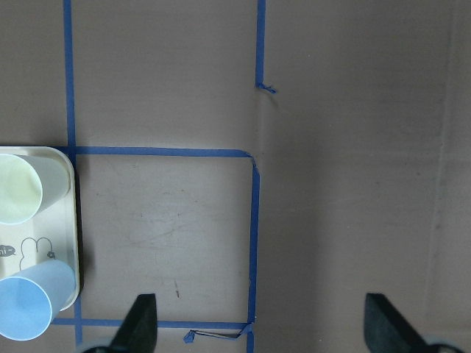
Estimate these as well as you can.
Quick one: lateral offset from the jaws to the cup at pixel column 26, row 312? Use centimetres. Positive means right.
-28

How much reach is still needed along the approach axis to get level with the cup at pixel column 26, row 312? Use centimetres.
25

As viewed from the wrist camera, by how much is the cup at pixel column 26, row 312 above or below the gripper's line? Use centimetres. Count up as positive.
-14

